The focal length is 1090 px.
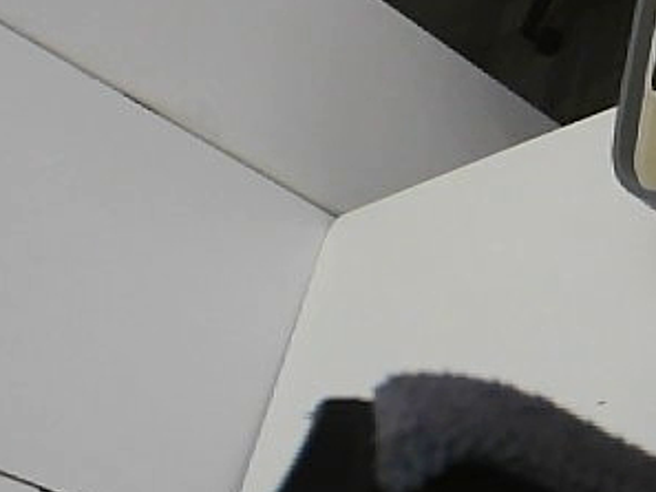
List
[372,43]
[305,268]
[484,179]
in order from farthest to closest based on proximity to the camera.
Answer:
[372,43] → [305,268] → [484,179]

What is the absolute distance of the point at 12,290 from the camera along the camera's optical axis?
3.686ft

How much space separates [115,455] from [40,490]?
8.2 cm

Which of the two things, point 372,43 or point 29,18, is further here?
point 372,43

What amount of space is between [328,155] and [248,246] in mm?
186

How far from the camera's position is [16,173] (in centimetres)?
114.8

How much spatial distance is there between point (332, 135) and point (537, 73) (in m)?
1.41

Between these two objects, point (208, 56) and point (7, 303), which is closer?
point (7, 303)

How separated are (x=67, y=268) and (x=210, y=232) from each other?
0.17 m

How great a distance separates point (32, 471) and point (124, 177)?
0.32m

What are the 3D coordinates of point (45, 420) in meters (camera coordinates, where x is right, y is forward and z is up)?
(-0.281, 1.118, -0.173)

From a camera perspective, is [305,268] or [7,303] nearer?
[7,303]

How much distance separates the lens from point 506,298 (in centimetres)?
95.4

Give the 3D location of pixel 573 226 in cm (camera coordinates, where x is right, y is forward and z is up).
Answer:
(20.9, 92.2, 1.7)

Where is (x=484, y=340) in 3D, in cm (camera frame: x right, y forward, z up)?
(13.7, 95.3, -8.3)

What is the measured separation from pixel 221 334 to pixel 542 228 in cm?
43.1

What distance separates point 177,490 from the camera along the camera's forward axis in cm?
117.5

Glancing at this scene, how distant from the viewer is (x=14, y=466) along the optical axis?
109.5cm

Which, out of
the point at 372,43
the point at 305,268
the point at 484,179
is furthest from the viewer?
the point at 372,43

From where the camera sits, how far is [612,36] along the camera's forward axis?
8.132 feet

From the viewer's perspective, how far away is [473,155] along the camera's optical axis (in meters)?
1.57

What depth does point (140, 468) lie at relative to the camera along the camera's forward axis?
116.0 centimetres

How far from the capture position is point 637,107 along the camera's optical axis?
0.57 m
